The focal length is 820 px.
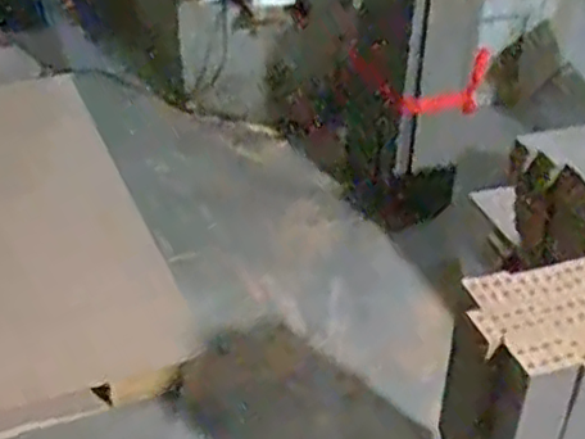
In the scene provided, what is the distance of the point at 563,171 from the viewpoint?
138.4 centimetres

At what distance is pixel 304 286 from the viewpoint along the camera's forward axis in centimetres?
170.6

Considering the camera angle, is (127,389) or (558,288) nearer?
(558,288)

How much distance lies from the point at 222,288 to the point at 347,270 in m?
0.261

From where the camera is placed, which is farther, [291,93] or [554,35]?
[554,35]

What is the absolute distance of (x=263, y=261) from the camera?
1.728 metres

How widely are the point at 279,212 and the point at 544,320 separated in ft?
3.075

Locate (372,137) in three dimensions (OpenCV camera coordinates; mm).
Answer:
(177, -178, 1825)

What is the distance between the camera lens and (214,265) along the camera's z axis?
1680 millimetres

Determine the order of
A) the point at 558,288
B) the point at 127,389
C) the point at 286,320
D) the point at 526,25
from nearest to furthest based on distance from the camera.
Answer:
the point at 558,288 → the point at 127,389 → the point at 286,320 → the point at 526,25

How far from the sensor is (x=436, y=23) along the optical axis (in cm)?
156.1

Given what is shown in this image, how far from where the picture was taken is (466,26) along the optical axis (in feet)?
5.127

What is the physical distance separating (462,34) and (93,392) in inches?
36.92

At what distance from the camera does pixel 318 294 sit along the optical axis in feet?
5.542

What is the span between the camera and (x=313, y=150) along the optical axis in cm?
186.6

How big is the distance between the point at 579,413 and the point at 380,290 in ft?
2.845

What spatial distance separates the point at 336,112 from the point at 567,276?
1.047m

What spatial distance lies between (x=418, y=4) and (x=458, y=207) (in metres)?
0.417

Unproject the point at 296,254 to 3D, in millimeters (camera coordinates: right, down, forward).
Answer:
(10, 75, 1733)

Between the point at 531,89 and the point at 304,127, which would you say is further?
the point at 531,89

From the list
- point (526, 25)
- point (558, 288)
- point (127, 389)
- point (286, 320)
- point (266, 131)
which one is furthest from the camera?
point (526, 25)

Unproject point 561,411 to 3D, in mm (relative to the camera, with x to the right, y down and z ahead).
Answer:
(283, 202, 843)

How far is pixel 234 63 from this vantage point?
2.030 meters
